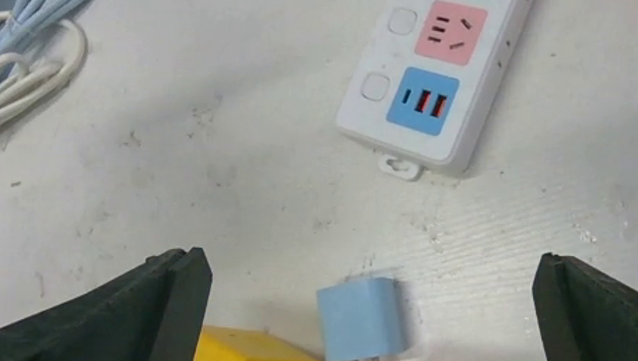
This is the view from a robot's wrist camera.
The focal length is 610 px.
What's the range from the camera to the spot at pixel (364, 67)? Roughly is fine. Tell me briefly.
The z-distance from the camera to the spot at pixel (364, 67) is 14 in.
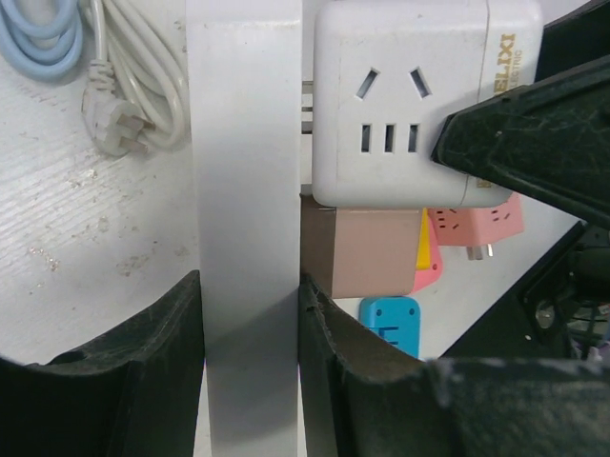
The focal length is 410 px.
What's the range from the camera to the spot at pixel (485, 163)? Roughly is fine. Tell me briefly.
The z-distance from the camera to the spot at pixel (485, 163) is 4 in.
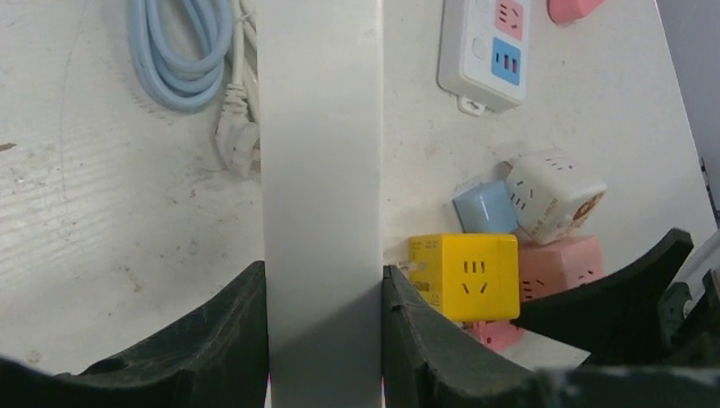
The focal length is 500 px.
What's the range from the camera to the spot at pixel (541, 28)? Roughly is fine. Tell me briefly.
The z-distance from the camera to the spot at pixel (541, 28) is 20 in.
